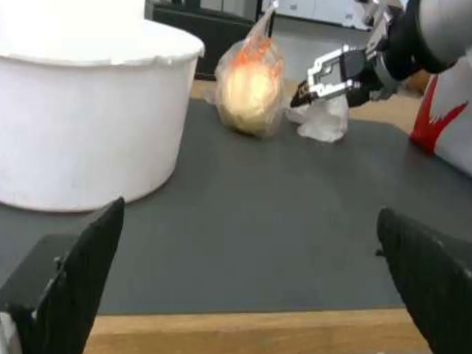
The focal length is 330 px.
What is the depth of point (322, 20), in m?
2.619
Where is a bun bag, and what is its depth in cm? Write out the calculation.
Location: (252, 87)
Edges: (216, 69), (283, 72)
Size in pixels = sqrt((283 - 216)^2 + (72 - 69)^2) = 67 px
Actual size ≈ 8.2 cm
Depth = focal length * actual size / size in pixels = 330 * 8.2 / 67 = 40.4 cm
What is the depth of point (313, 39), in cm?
282.8
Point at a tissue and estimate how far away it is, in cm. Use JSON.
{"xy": [323, 118], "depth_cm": 43.6}
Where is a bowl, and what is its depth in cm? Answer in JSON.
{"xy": [53, 109], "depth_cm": 18.7}
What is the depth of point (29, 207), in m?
0.217
